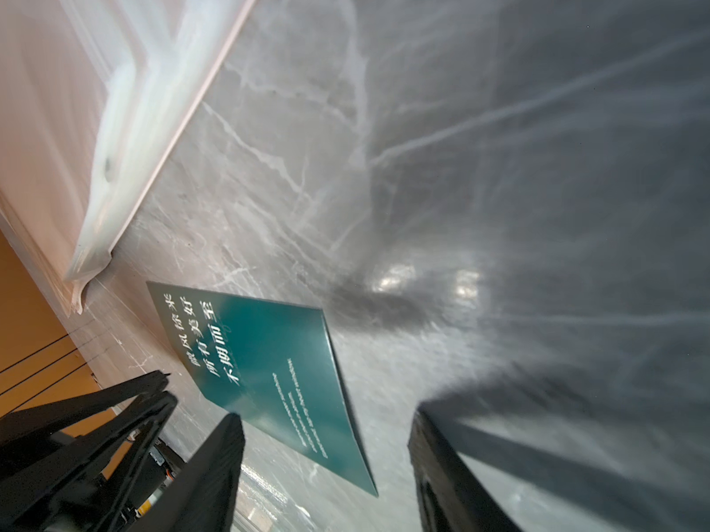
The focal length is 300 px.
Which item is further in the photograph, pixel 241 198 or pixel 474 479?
pixel 241 198

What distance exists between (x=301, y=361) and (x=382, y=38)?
105mm

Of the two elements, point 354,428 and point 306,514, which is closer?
point 354,428

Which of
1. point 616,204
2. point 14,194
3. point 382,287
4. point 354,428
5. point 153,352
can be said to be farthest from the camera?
point 153,352

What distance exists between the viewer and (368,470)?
0.133 m

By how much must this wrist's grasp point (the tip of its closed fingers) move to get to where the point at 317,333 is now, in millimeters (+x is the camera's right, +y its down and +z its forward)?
(-5, -26, 12)

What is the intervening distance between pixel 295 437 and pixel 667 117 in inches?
6.77

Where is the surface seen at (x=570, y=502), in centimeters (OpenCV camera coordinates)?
(5.5, 5.7, 8.4)

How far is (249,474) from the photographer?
0.786ft

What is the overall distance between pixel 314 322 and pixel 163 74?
3.45 inches

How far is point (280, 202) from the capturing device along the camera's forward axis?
9.0 centimetres

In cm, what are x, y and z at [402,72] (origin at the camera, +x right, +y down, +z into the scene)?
(0.9, -3.5, 5.9)

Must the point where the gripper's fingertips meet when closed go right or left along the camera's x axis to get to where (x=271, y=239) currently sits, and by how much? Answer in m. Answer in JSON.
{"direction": "left", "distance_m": 0.020}

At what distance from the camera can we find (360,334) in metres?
0.098

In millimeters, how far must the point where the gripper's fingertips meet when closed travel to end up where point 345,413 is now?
28

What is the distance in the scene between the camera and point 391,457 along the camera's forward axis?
0.119m

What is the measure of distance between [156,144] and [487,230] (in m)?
0.112

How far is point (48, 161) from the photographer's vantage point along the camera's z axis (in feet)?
0.440

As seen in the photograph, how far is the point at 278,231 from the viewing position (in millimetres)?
96

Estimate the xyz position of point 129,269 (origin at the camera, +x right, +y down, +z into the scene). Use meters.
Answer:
(-0.153, 0.002, 0.187)

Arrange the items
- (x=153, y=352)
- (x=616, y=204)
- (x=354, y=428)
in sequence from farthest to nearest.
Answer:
(x=153, y=352), (x=354, y=428), (x=616, y=204)

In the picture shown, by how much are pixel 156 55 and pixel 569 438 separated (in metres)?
0.145

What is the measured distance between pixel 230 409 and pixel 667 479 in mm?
202

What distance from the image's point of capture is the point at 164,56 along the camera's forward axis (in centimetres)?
8.1

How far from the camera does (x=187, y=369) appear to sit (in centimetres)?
21.0

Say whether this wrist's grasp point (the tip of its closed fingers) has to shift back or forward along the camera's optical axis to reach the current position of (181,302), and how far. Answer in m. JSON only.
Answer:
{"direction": "forward", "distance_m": 0.068}

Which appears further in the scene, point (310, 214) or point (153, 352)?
point (153, 352)
